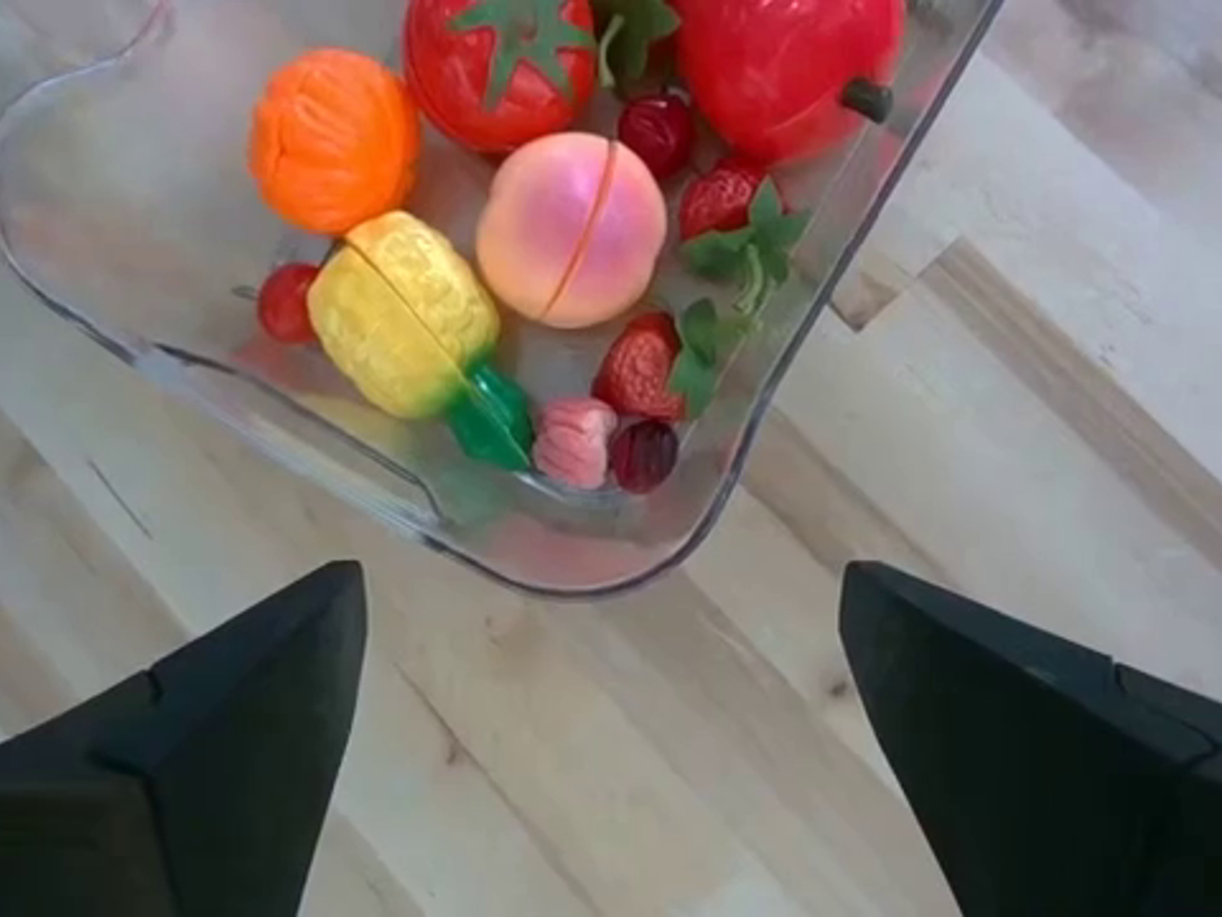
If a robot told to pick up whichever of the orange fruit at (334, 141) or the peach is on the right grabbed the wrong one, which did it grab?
the orange fruit
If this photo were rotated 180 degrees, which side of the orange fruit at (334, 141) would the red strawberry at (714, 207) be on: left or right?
left
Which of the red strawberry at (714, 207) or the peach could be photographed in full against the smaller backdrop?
the red strawberry
